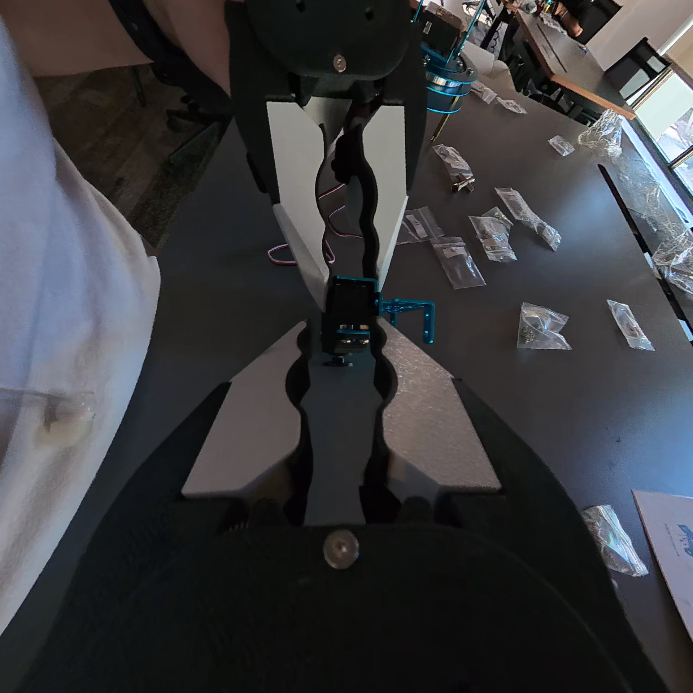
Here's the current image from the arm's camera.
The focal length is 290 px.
how much further is the spot at x=436, y=149 than the spot at x=13, y=136 from the cam
27.9 centimetres
Report the depth value at the spot at x=178, y=142.
161.5 centimetres
I need to know which is nearer the camera, the spot at x=590, y=337 or the spot at x=541, y=68.
The spot at x=590, y=337
